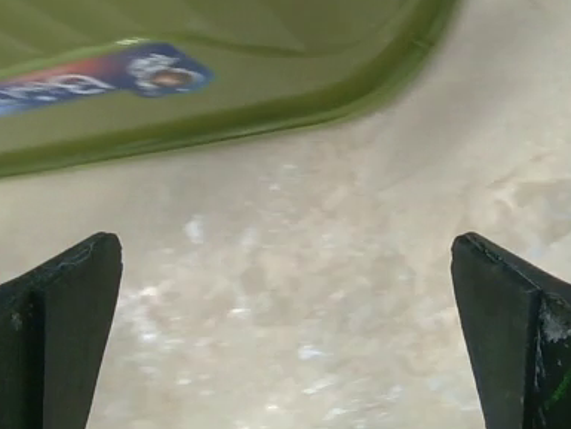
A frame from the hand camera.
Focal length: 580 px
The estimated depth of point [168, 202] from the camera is 0.275 meters.
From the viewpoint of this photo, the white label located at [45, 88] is 0.197 meters away.
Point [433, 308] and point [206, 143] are 0.124 meters apart.
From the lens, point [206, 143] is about 0.269 meters away.
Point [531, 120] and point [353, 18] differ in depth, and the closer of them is point [353, 18].
